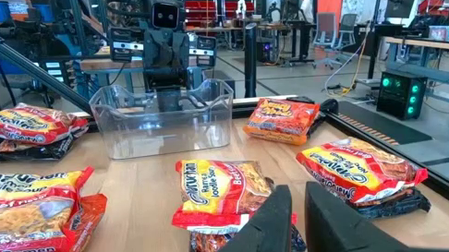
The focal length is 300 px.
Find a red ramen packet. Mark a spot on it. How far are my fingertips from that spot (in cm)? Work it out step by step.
Where the fingertips would meet: at (288, 202), depth ~ 10.9 cm
Red ramen packet: at (363, 174), depth ~ 35.3 cm
Forward = object depth - fingertip depth = 35.3 - 10.9 = 24.4 cm
Right of the fingertips ~ 11.1 cm
Down from the fingertips ~ 0.8 cm
Total distance = sqrt(forward**2 + right**2 + down**2) = sqrt(24.4**2 + 11.1**2 + 0.8**2) = 26.8 cm
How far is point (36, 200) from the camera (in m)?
0.290
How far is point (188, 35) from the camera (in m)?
0.526
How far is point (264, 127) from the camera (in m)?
0.594
